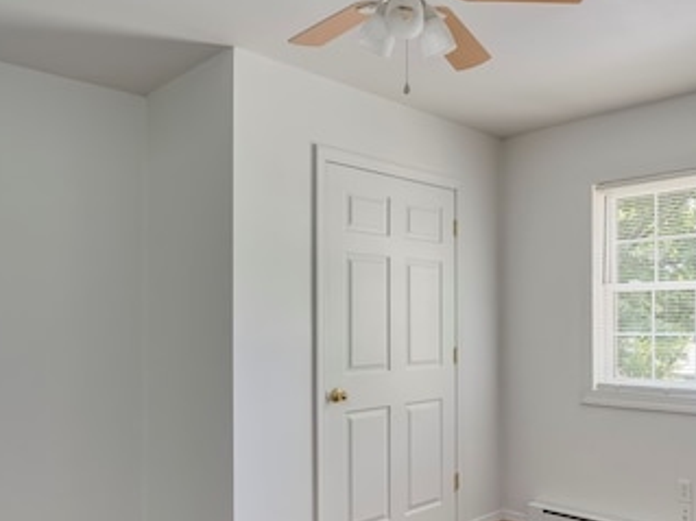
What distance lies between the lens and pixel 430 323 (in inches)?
142

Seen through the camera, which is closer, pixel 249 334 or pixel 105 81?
pixel 249 334

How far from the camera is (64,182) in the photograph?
136 inches

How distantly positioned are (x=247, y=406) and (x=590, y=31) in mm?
2131

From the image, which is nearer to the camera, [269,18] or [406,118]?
[269,18]

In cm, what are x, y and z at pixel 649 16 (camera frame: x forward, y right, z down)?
(238, 116, -94)

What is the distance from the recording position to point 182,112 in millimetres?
3367

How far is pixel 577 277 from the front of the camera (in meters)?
3.57

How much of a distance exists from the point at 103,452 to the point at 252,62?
2020mm

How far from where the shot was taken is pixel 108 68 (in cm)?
335

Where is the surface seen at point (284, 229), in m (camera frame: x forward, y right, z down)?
(3.09, -0.26, -0.13)

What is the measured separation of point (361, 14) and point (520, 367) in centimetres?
247

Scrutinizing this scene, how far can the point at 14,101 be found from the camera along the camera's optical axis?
338 centimetres

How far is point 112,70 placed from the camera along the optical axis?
133 inches

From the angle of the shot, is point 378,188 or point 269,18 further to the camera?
point 378,188

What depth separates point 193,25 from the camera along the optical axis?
282 centimetres

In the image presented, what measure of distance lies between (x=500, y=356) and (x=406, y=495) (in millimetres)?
1108

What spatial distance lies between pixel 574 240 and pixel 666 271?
1.88ft

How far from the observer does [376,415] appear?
330cm

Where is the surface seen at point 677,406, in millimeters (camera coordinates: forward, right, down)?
(2981, 1698, 749)

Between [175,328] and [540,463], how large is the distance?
2189 millimetres
